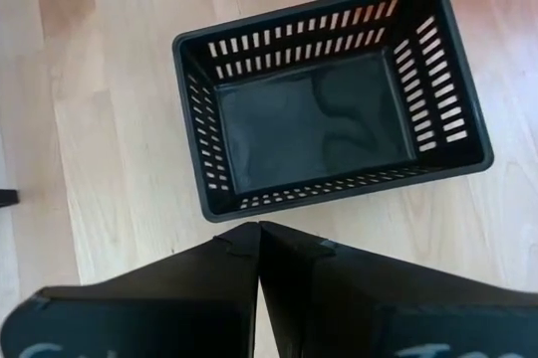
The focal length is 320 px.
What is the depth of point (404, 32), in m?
0.204
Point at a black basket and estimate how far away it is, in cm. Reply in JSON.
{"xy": [333, 114], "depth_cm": 22.5}
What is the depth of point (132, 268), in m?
0.234
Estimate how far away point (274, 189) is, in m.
0.224
